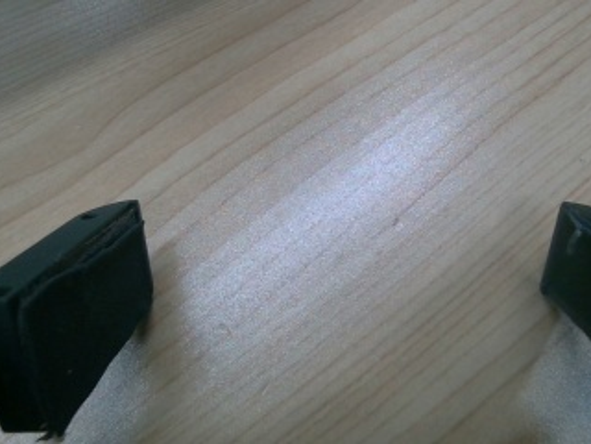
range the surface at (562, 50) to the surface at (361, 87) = 2.8 inches
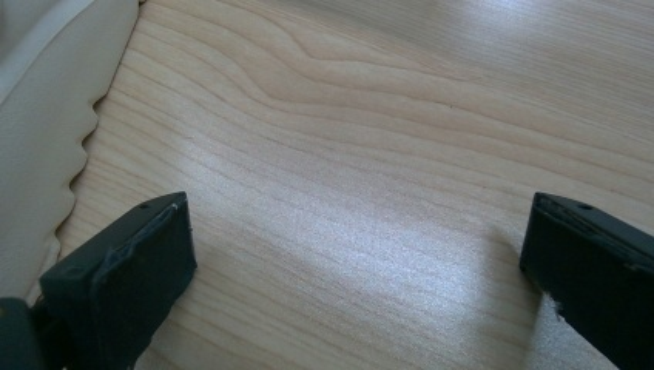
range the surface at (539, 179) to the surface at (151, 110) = 5.5 inches
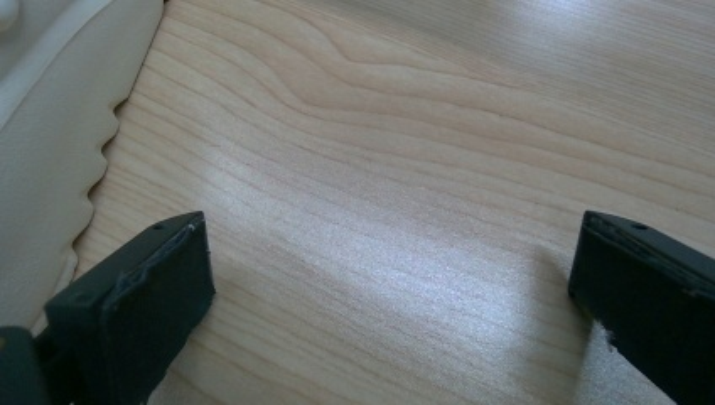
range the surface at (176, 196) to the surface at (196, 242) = 1.7 inches
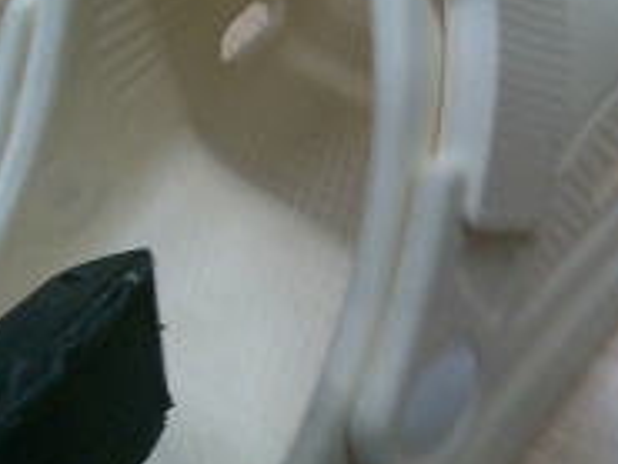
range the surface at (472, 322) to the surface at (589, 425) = 2.6 inches
